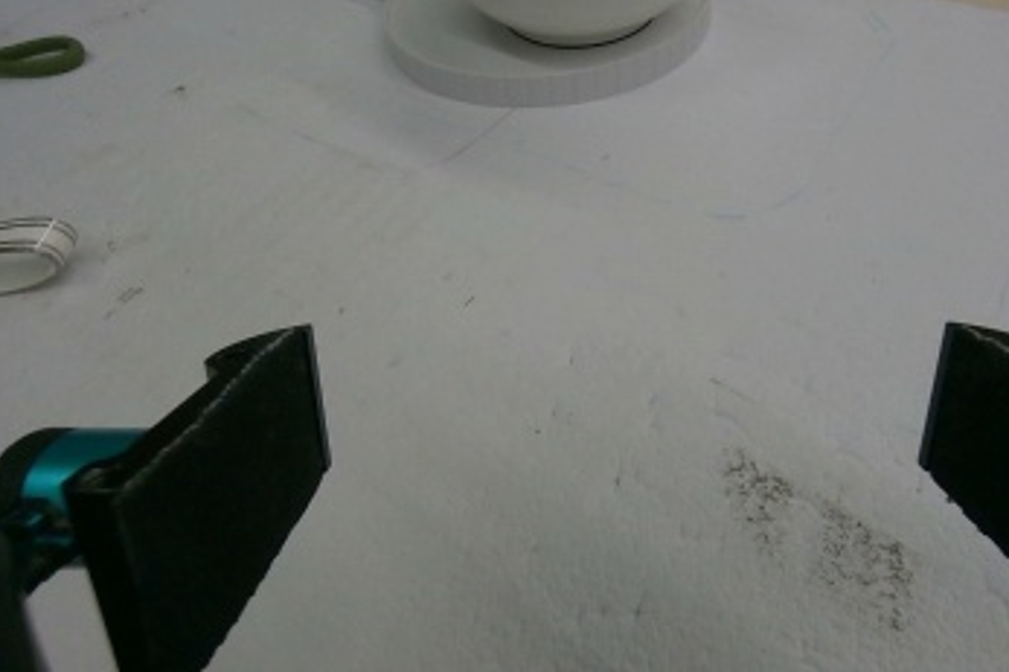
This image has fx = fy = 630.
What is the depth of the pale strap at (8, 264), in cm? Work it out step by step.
Actual size ≈ 2.7 cm
Edge pixels: (5, 219), (10, 292)
Apparent size = √((10 - 5)² + (292 - 219)²) = 73 px
Distance = focal length × actual size / apparent size = 630 × 2.7 / 73 = 23.3 cm
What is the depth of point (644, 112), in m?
0.270
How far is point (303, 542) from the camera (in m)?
0.165
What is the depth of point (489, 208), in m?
0.241
